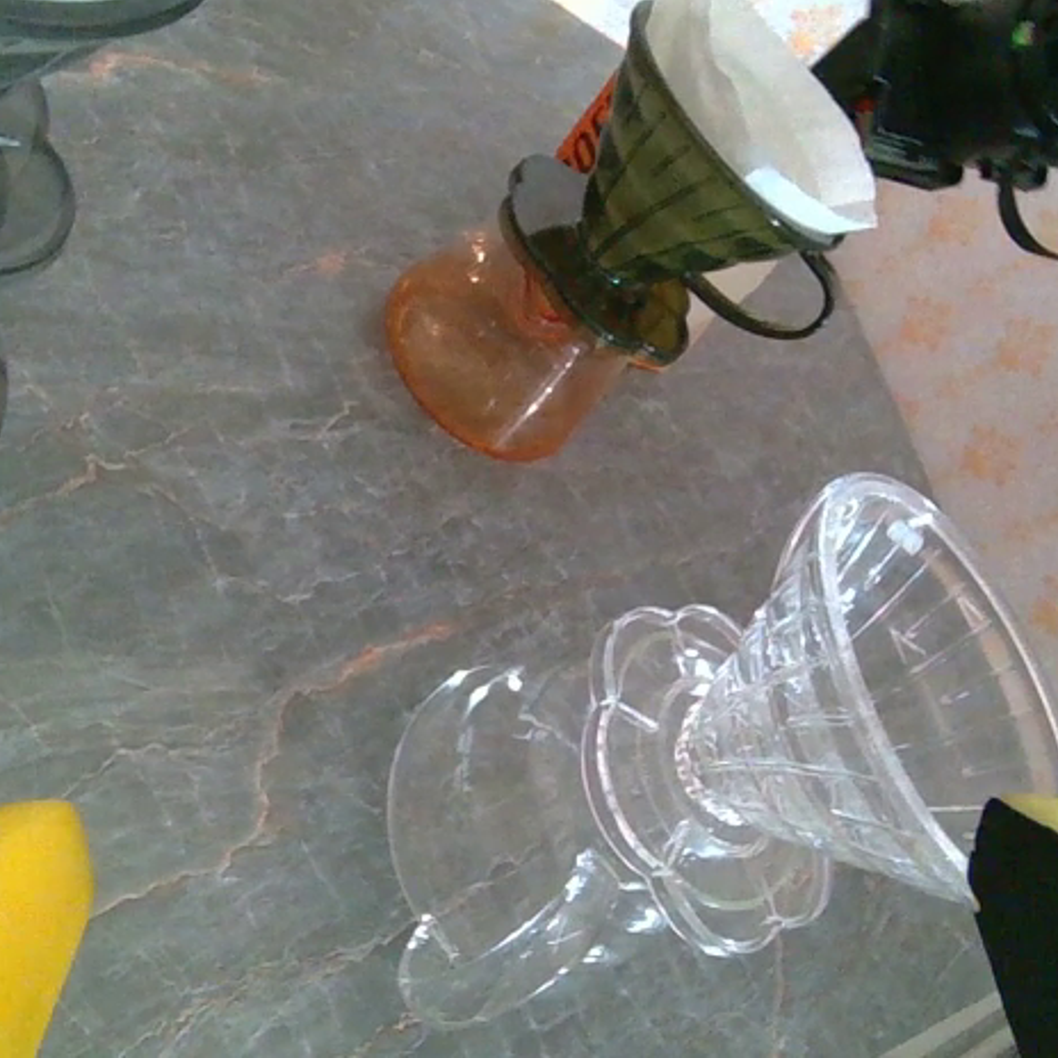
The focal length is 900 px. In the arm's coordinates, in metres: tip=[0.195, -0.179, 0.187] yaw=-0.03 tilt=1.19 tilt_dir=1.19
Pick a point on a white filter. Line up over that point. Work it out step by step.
White filter: at (751, 99)
Going straight down, the gripper lands at: (32, 1001)
Offset right in the image ≈ 0.087 m
Offset up in the image ≈ 0.234 m
Image right, in the arm's axes = (cos(yaw), sin(yaw)) = (cos(-0.03), sin(-0.03)) = (1.000, -0.030)
Image up, in the arm's axes = (-sin(yaw), cos(yaw)) = (0.030, 1.000)
Move = offset right × image right + offset up × image up = 0.087 × (1.000, -0.030) + 0.234 × (0.030, 1.000) = (0.094, 0.231) m
Goal = tip + move = (0.195, -0.179) + (0.094, 0.231) = (0.289, 0.052) m
Distance to move = √(0.094² + 0.231²) = 0.249 m
Lined up to begin with (within 0.02 m)? 0.249 ≥ 0.02, so no
